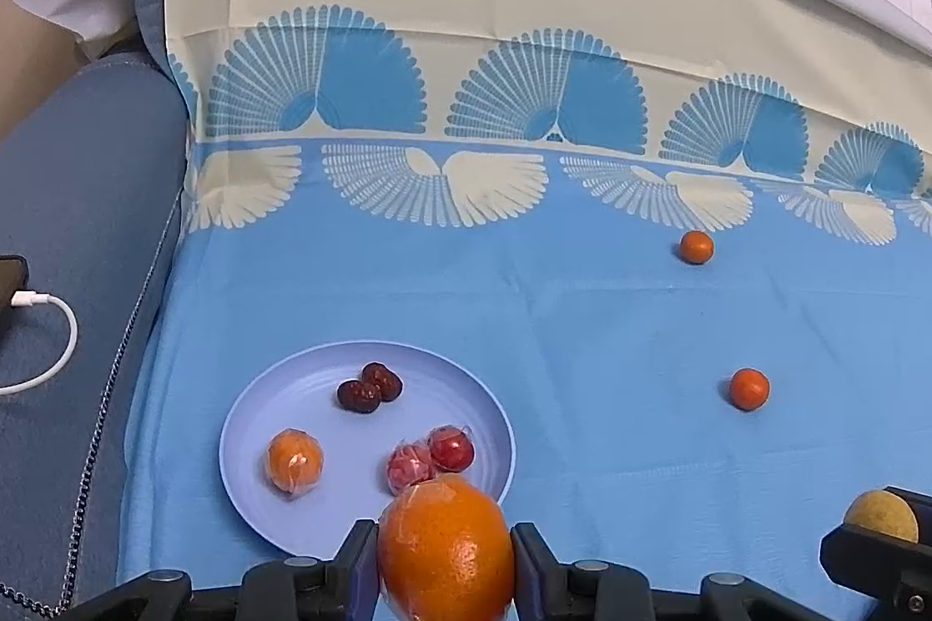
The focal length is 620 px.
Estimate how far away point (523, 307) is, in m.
0.577
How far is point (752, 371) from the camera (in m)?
0.499
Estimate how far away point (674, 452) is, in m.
0.462
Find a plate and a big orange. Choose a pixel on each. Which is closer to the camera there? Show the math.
Plate: at (293, 395), depth ≈ 46.2 cm
Big orange: at (446, 552), depth ≈ 13.6 cm
Compare the depths: 13.6 < 46.2
Closer: big orange
